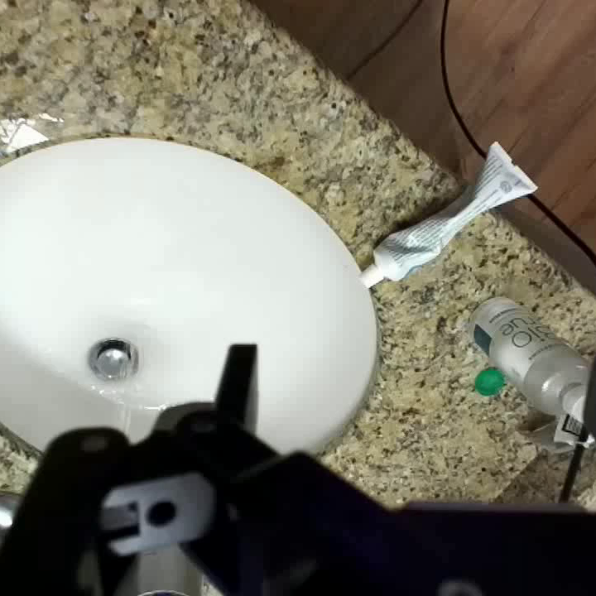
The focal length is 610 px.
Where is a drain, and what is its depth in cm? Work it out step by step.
Location: (112, 354)
Edge pixels: (88, 359), (138, 359)
Size in pixels = 138 - 88 = 50 px
True size ≈ 4.3 cm
Depth = focal length · true size / size in pixels = 610 · 4.3 / 50 = 52.5 cm
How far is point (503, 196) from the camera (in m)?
0.52
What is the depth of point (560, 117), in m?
1.41
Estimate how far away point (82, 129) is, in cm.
45.4
